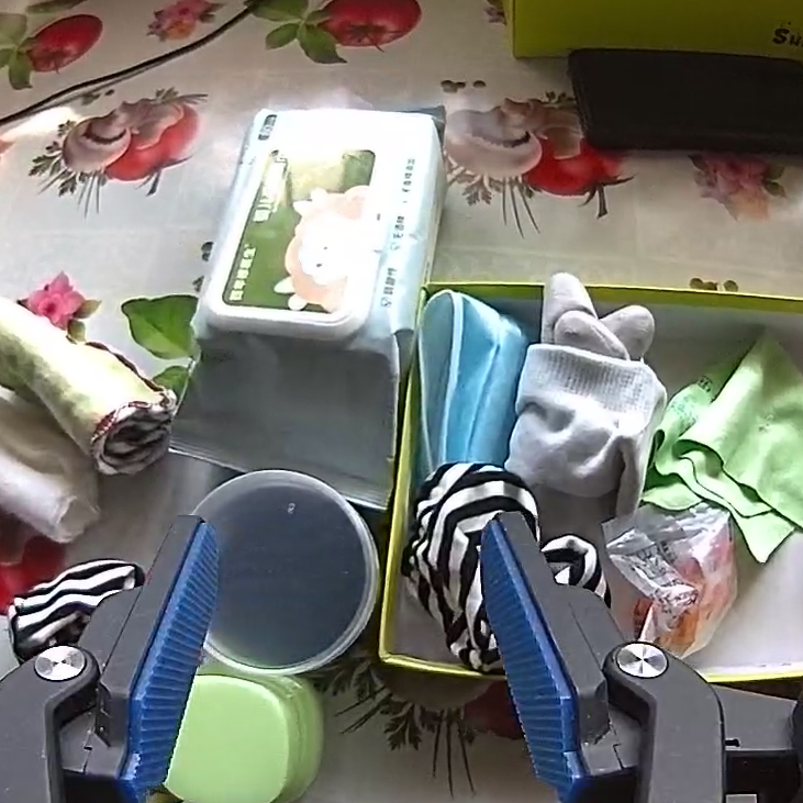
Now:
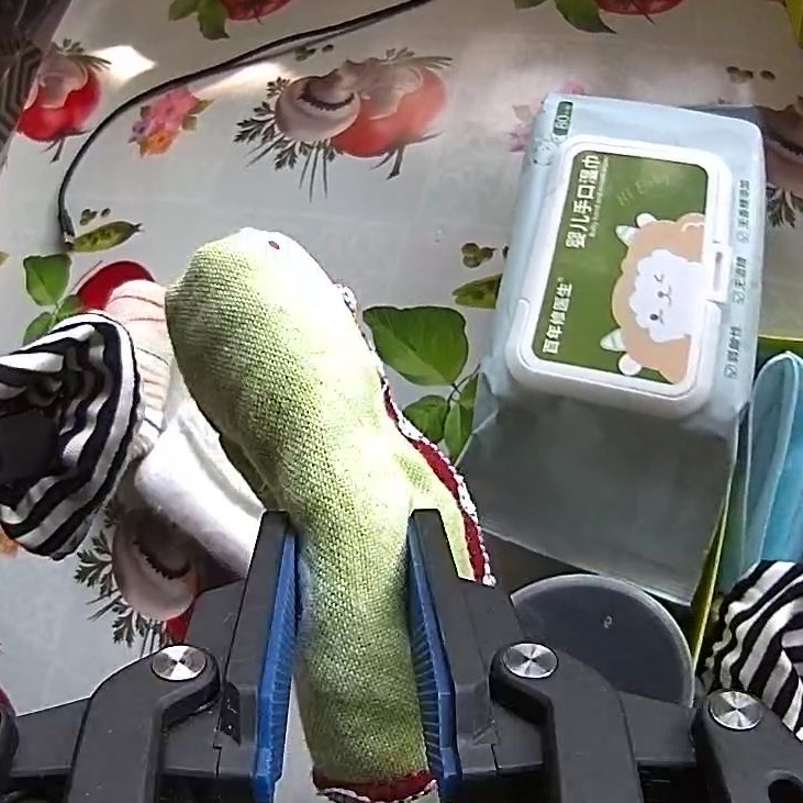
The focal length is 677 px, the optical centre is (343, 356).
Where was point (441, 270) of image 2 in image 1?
[183, 265]
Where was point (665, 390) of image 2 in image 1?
[325, 318]
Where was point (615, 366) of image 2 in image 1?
[285, 304]
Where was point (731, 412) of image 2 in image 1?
[386, 332]
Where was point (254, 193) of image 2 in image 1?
[41, 217]
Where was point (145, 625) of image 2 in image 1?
out of view
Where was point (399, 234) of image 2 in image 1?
[152, 240]
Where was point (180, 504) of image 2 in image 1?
out of view
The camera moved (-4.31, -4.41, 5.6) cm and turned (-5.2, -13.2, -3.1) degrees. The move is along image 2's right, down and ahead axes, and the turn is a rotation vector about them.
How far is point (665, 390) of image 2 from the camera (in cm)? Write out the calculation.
Same point in image 1: (325, 318)
Lens distortion: too large to triangulate
Depth by eye ≈ 18.0 cm
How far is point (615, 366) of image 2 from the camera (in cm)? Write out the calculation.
Same point in image 1: (285, 304)
Lens distortion: too large to triangulate
Depth by eye ≈ 18.8 cm
